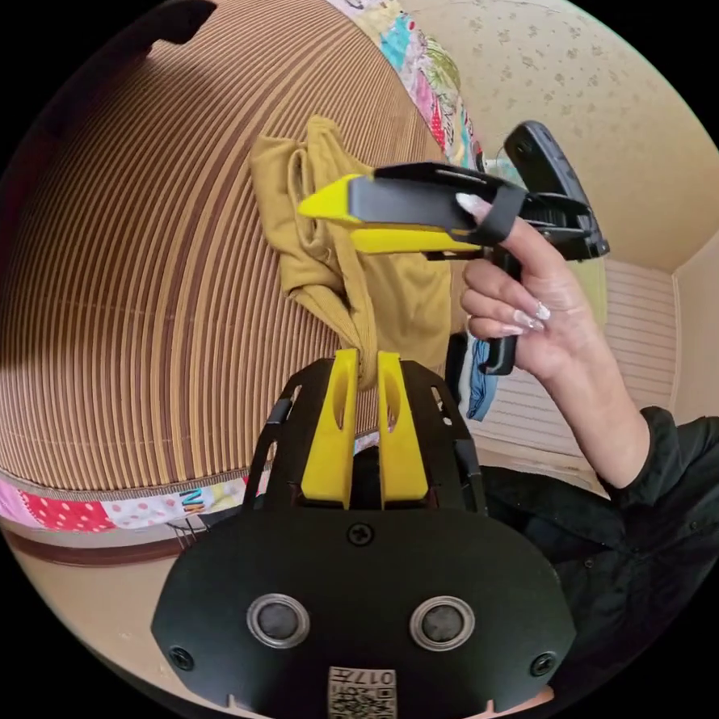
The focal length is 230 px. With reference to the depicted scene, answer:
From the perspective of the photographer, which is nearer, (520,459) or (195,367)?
(195,367)

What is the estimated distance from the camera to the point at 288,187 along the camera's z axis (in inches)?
8.11

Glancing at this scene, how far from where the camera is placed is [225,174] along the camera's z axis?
0.17 m

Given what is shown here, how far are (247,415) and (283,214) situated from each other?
0.782 ft

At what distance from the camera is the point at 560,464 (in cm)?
202.1

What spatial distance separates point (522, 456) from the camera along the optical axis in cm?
243.2

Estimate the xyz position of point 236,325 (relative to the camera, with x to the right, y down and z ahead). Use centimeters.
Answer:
(-13.9, -3.8, 23.4)

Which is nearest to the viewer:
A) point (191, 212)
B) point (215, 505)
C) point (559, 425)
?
point (191, 212)

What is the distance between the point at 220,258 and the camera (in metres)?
0.20

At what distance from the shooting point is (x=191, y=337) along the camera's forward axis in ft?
0.65

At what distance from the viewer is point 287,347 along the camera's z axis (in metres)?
0.29

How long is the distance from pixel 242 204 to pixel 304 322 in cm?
17.0

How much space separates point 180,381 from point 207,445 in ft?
0.26

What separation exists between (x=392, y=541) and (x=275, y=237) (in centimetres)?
27.0

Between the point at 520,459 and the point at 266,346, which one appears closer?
the point at 266,346

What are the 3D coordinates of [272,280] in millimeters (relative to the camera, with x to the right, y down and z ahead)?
(-106, -95, 257)

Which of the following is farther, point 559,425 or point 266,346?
point 559,425

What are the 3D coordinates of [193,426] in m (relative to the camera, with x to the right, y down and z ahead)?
(-0.182, 0.074, 0.205)

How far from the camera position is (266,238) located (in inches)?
9.12

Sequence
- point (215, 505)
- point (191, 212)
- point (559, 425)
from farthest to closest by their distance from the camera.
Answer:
point (559, 425)
point (215, 505)
point (191, 212)

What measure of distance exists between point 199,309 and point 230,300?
0.119ft

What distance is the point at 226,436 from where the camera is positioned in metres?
0.24

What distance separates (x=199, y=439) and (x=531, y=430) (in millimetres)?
3446
